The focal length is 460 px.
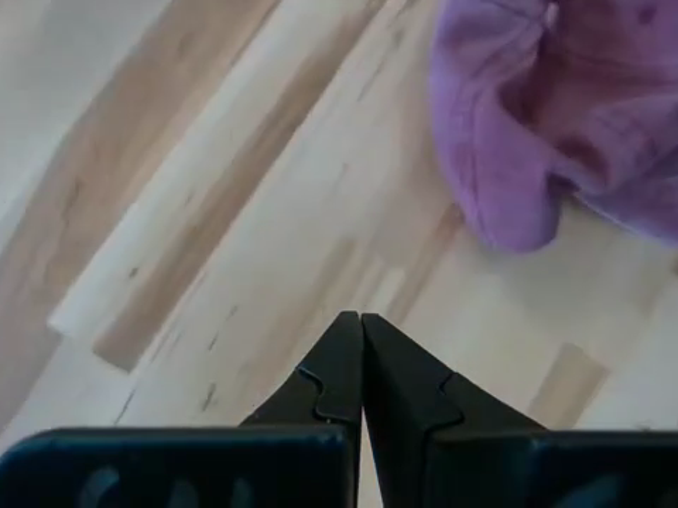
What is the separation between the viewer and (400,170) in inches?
9.71

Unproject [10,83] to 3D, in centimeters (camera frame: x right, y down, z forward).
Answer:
(-15.6, -8.1, 21.2)

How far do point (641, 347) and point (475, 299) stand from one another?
0.350 ft

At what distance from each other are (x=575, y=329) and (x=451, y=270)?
81mm

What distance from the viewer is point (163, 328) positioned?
0.218 m

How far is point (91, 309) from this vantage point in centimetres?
21.2

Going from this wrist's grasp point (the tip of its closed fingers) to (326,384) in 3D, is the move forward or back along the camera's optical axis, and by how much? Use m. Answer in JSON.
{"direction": "back", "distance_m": 0.040}

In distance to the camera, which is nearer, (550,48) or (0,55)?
(0,55)

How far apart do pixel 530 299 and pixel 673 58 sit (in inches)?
6.32

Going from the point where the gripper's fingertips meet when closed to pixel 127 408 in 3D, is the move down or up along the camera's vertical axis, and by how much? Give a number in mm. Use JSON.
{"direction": "down", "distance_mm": 53}

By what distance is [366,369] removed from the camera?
87mm

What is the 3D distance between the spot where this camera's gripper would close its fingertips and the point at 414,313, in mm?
138

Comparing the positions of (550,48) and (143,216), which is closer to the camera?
(143,216)

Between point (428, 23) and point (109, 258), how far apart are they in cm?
21.0

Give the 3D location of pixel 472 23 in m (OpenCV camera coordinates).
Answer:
(0.065, -0.113, 0.226)

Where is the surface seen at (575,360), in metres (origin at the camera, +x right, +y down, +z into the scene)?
(0.133, 0.060, 0.258)

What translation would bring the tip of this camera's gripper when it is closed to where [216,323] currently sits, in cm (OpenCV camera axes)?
(-6.7, 1.4, 11.3)

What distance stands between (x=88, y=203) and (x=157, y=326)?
68mm

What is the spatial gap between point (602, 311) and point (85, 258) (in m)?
0.278

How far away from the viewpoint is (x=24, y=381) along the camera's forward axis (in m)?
0.205

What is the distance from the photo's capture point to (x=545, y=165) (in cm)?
20.6

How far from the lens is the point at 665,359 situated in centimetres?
26.9

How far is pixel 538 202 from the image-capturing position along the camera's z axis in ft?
0.688

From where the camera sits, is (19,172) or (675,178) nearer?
(19,172)

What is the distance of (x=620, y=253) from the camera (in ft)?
0.882
